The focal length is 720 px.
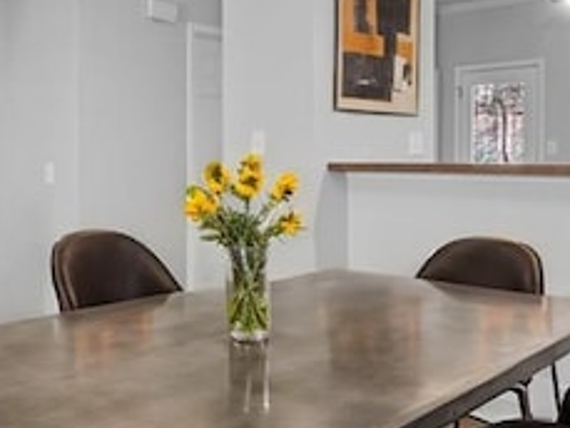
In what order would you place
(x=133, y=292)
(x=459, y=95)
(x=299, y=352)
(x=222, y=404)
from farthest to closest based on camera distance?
(x=459, y=95) → (x=133, y=292) → (x=299, y=352) → (x=222, y=404)

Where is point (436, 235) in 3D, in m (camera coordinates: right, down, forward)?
(0.67, 0.09, 3.19)

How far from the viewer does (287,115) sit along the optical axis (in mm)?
3397

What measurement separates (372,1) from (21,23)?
234cm

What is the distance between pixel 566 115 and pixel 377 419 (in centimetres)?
567

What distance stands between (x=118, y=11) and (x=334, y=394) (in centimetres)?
350

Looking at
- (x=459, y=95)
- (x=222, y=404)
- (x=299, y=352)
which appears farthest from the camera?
(x=459, y=95)

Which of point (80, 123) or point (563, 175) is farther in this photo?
point (80, 123)

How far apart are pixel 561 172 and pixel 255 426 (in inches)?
79.8

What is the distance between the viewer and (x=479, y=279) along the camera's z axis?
7.88 ft

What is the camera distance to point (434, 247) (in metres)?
3.21

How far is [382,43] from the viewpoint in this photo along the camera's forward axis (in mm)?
3636

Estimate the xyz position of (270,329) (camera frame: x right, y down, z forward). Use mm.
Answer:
(-37, 273, 1744)

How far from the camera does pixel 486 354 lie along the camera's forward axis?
5.03ft

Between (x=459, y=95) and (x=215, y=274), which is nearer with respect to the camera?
(x=215, y=274)

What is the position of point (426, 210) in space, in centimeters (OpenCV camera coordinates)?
(63, -2, 323)

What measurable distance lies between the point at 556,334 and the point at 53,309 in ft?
11.7

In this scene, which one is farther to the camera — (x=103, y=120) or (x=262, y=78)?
(x=103, y=120)

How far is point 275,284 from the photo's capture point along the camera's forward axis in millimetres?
2293

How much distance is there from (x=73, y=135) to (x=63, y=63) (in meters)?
0.44

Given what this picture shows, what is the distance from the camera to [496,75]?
6649 millimetres

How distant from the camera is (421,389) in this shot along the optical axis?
1.32m

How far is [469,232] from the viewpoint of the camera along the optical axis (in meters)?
3.09
